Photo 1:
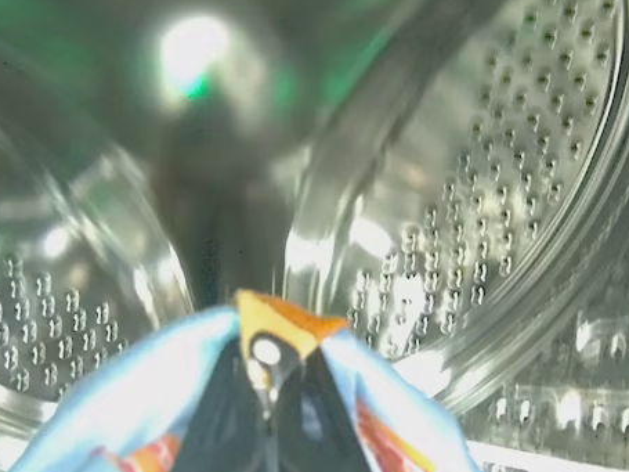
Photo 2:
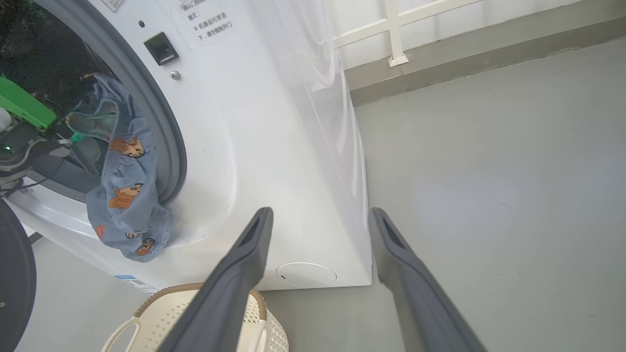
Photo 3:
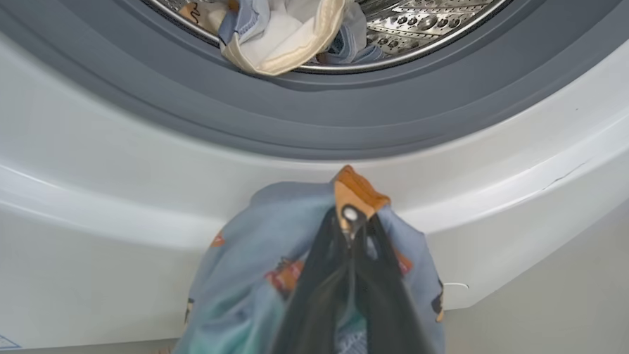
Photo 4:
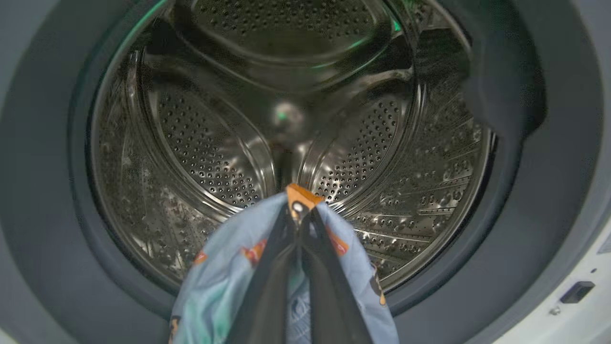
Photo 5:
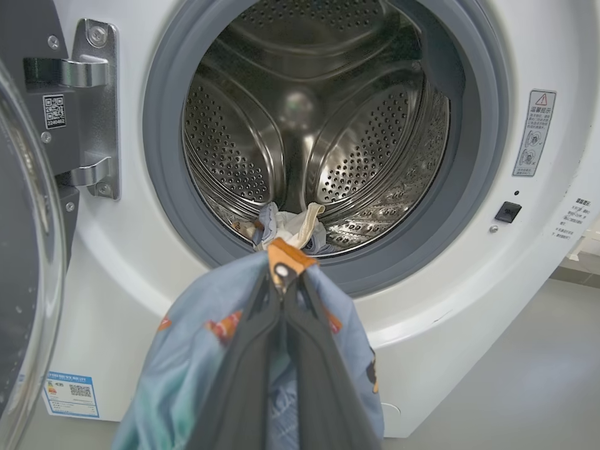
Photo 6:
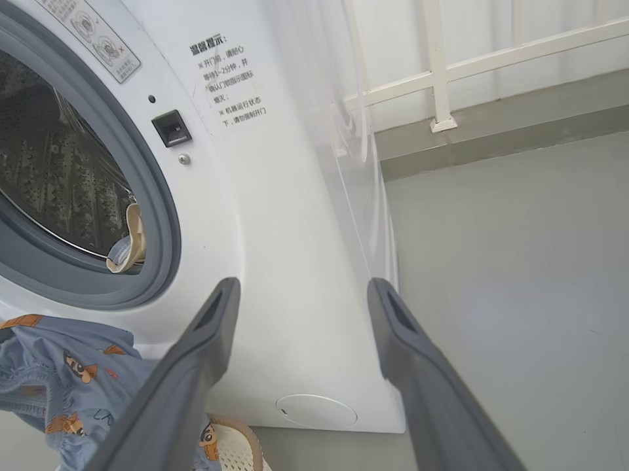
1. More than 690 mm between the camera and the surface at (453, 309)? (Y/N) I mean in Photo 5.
N
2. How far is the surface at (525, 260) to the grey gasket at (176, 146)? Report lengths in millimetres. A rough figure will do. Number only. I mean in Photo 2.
497
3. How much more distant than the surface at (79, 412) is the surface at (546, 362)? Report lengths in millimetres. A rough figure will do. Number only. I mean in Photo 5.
430
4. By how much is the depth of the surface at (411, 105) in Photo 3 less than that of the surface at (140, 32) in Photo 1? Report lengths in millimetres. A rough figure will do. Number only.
113
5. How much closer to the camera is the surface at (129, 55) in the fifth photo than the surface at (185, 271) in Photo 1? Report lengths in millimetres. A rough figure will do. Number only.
157
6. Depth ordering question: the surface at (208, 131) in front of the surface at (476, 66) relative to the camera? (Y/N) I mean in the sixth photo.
Y
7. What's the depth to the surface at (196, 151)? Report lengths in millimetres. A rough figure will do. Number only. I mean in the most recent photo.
207
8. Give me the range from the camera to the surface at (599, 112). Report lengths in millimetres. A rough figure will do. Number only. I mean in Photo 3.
188
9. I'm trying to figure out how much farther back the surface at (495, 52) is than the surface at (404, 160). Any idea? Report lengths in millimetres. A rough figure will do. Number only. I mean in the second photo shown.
106
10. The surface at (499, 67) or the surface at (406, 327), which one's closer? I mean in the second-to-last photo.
surface at (499, 67)
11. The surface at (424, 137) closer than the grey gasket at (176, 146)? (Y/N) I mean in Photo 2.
N
